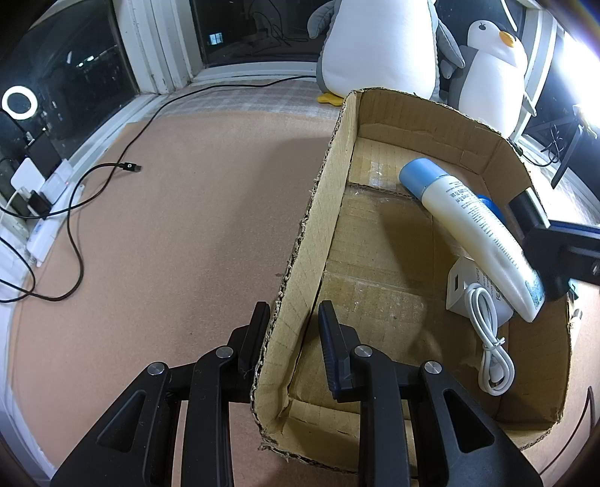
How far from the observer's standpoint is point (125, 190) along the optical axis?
0.21 meters

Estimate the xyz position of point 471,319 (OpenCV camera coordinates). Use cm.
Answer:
(9.2, 3.6, 9.2)

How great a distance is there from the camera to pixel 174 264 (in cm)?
15.8

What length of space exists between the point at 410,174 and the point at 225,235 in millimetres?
147

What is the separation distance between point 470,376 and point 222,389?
14.6 centimetres

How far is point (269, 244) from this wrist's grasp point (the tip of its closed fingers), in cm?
5.3

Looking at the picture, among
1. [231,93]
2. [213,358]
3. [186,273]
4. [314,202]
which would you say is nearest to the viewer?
[213,358]

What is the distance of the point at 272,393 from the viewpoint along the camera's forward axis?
7.7 cm

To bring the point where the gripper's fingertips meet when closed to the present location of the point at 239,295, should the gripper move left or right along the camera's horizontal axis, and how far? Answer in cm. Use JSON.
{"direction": "left", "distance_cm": 3.6}

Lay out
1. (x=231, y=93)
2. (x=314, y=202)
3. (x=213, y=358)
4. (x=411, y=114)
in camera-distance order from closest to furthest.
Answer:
(x=213, y=358) → (x=314, y=202) → (x=411, y=114) → (x=231, y=93)

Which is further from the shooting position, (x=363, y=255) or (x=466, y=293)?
(x=363, y=255)

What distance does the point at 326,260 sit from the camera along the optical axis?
150 millimetres

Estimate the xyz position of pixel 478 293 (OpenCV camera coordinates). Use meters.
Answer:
(0.100, 0.024, 0.096)

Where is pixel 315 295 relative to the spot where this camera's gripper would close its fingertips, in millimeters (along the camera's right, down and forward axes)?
(12, -9, 1)

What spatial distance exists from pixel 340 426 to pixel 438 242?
0.14m

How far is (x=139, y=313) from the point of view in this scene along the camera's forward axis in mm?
139

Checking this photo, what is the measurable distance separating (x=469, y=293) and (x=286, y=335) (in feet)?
0.33

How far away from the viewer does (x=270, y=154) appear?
213mm

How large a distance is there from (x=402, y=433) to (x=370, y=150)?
0.22 meters

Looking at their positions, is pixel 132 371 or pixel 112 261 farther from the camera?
pixel 112 261

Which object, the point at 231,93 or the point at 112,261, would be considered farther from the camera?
the point at 231,93

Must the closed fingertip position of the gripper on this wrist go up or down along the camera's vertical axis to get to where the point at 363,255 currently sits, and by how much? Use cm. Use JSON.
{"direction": "up", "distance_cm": 3.1}

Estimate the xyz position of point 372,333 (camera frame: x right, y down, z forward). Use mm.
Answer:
(44, 48, 123)

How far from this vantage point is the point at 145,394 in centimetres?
5.2

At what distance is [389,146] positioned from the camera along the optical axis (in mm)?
208

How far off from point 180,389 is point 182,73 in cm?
54.7

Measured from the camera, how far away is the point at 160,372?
62 millimetres
